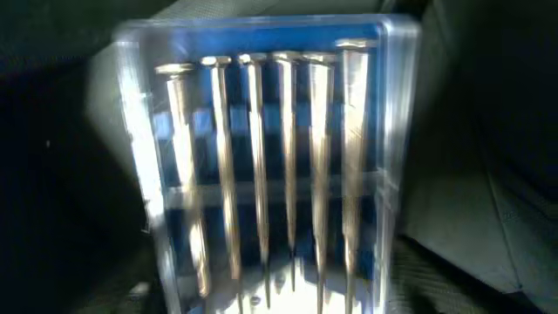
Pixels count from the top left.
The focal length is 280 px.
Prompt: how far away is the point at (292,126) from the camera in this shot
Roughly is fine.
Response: About 11 cm

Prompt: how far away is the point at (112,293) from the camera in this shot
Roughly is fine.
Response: About 7 cm

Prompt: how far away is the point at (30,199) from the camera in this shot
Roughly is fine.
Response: About 12 cm

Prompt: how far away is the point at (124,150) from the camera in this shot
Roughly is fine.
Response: About 13 cm

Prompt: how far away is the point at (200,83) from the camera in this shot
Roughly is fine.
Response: About 11 cm

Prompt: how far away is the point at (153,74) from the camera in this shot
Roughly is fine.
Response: About 11 cm

